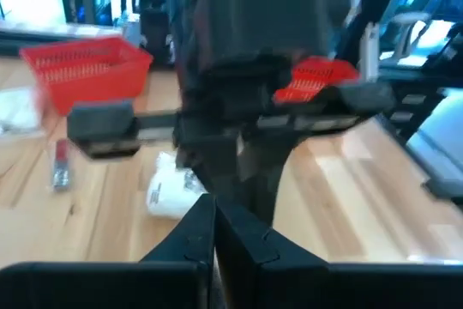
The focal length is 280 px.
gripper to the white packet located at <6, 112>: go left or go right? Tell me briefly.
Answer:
To grasp the white packet located at <6, 112>, the jaws have to slide left.
